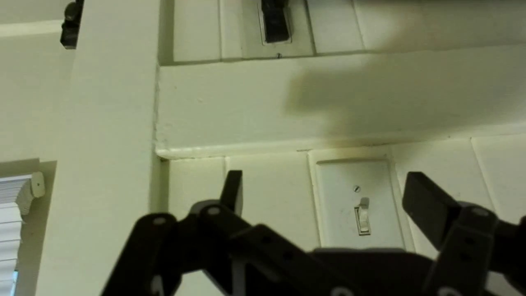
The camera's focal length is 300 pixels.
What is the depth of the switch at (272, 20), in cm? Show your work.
Actual size ≈ 2.5 cm
Edges: (263, 21), (286, 20)
Size in the image = √((286 - 263)² + (21 - 20)²) = 23 px
Depth = focal length × actual size / size in the image = 300 × 2.5 / 23 = 32.6 cm
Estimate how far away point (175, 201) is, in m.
0.282
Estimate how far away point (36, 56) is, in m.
0.467
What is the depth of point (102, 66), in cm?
31.4
